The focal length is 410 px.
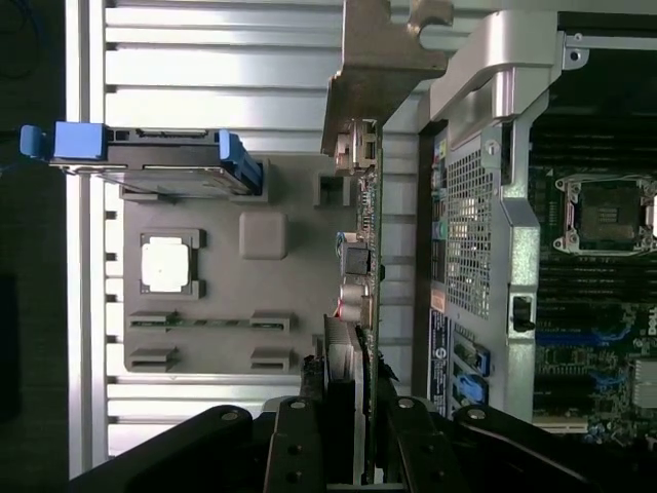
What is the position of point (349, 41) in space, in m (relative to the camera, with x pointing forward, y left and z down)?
(0.091, -0.005, -0.047)

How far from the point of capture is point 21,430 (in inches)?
50.21

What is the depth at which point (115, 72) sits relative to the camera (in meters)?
0.383

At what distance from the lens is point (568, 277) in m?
0.375

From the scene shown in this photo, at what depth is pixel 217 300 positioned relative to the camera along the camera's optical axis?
15.12 inches

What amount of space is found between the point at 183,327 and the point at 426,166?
0.263 m

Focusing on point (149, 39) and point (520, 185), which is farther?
point (149, 39)

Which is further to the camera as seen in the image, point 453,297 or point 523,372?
point 453,297

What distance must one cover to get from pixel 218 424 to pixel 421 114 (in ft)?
1.085

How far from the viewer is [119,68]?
1.256 ft

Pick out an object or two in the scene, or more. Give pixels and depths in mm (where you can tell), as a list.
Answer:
- open computer case (482,226): 265 mm
- holder (288,339): 387 mm
- gpu (361,258)

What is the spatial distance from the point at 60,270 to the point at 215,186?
123.8 centimetres

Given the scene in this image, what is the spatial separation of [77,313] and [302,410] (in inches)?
14.47

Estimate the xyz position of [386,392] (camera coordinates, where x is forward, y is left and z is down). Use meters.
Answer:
(0.117, -0.017, 0.041)

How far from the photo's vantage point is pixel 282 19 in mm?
383

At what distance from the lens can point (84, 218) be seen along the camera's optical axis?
0.385 meters

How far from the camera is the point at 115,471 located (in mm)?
78

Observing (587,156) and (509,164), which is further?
(587,156)
